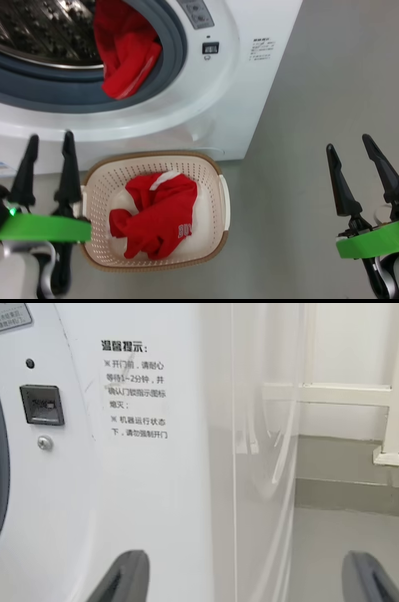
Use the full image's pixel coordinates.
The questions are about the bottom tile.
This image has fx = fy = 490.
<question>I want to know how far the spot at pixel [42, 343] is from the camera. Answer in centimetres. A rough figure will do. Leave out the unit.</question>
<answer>27</answer>
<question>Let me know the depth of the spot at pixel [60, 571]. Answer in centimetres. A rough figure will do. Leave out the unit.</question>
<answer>33</answer>
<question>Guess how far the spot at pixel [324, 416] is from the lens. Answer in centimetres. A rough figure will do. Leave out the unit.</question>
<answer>127</answer>
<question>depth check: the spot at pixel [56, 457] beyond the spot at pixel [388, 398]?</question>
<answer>No</answer>
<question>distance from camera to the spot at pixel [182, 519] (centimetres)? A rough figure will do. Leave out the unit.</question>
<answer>27</answer>
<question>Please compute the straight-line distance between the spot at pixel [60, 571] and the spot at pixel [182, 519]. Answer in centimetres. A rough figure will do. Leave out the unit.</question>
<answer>12</answer>
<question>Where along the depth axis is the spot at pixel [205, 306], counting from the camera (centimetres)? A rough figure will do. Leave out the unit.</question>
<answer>23</answer>
